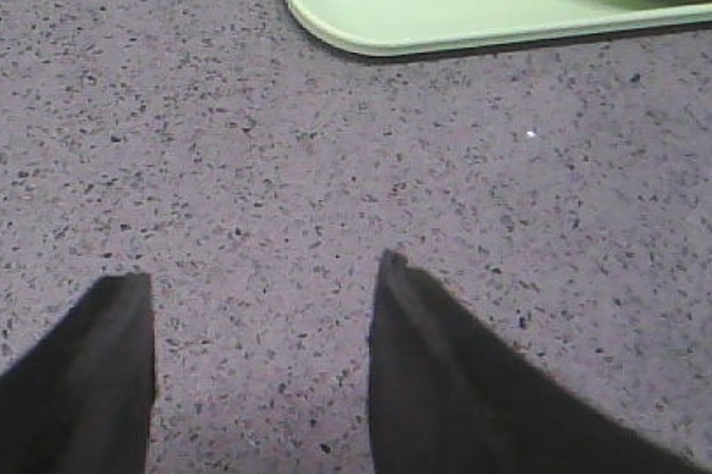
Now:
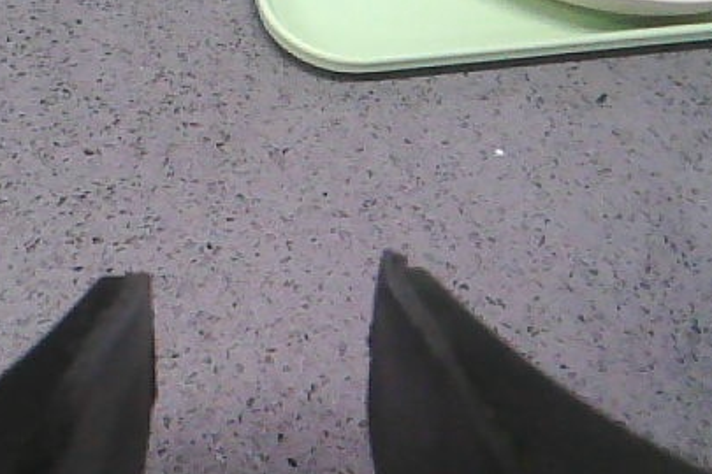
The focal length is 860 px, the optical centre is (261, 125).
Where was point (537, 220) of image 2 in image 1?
[570, 202]
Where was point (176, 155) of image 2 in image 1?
[203, 141]
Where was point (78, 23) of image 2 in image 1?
[102, 10]
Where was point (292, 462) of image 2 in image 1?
[325, 448]
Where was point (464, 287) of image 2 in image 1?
[497, 271]
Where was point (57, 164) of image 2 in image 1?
[84, 151]
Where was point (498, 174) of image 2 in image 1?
[530, 157]
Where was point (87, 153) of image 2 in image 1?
[113, 140]
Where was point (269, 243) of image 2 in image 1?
[298, 228]
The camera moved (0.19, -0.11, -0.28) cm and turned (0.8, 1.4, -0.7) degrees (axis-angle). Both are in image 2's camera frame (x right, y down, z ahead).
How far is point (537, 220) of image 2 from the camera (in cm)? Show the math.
In image 1: (570, 202)
Lens distortion: small
Corrected for the turn = (570, 202) rotated by (-0.8, -1.4, 0.7) degrees = (546, 217)
Disparity in x = 546 − 537 = 9 px, too small to triangulate
Estimated depth ≈ 29.4 cm
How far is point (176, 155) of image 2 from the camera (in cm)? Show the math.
In image 1: (203, 141)
Lens distortion: small
Corrected for the turn = (203, 141) rotated by (-0.8, -1.4, 0.7) degrees = (182, 152)
Disparity in x = 182 − 176 = 6 px, too small to triangulate
Estimated depth ≈ 29.4 cm
